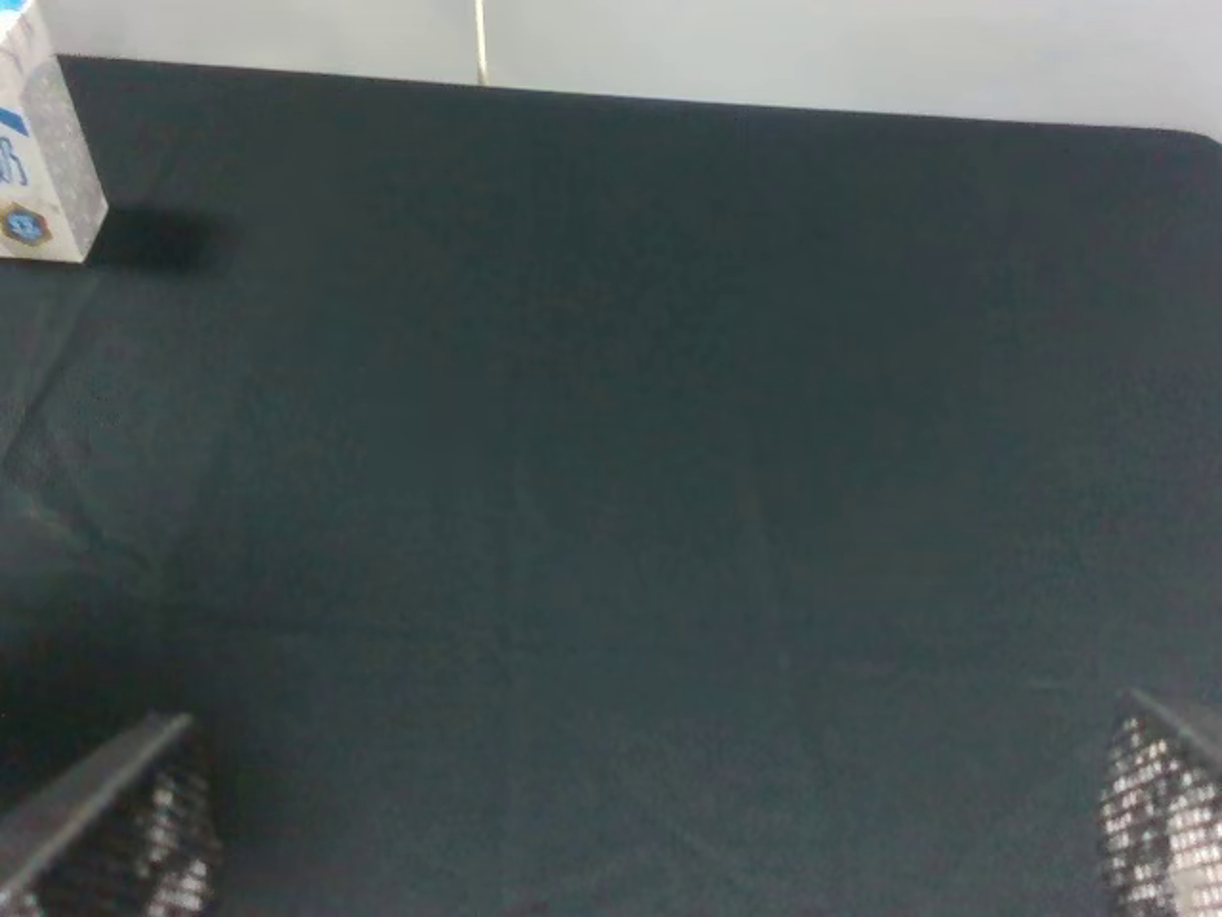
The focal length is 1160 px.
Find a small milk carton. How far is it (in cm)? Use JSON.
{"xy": [41, 165], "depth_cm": 47.5}
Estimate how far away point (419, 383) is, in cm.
47.6
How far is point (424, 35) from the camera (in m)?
0.619
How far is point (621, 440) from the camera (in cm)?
46.1
